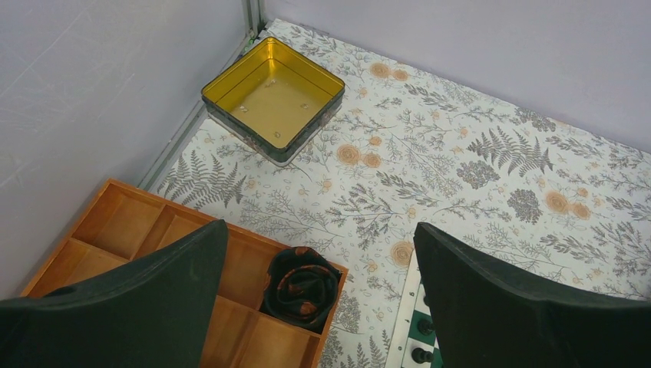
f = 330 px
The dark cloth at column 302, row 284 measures 8.6 cm across.
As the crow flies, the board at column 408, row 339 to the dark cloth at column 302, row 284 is 16.5 cm.
